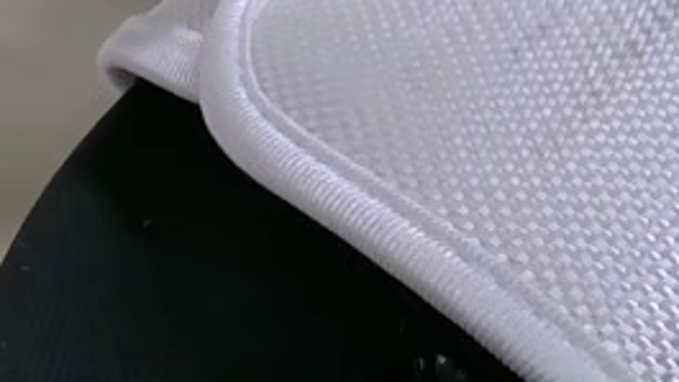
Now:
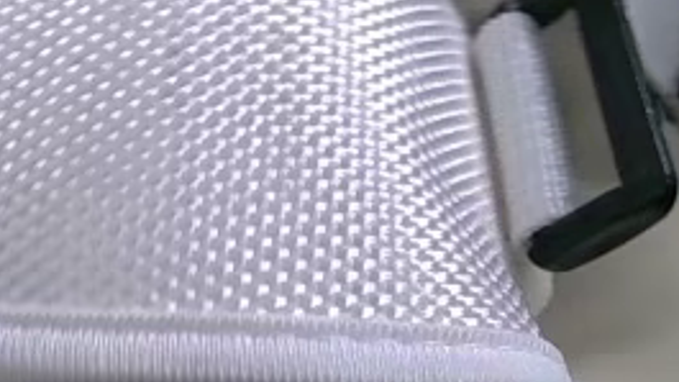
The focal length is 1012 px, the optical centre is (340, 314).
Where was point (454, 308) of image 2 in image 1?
moved
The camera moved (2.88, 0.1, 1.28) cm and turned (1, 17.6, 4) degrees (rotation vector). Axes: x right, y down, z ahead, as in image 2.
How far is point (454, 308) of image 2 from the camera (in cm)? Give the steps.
Match in image 1: it moved, so can't triangulate
Depth by eye ≈ 8.0 cm
